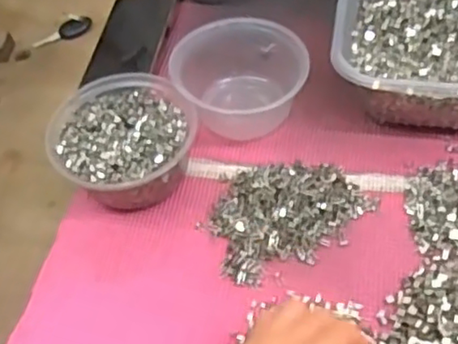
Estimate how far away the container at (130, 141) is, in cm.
52.7
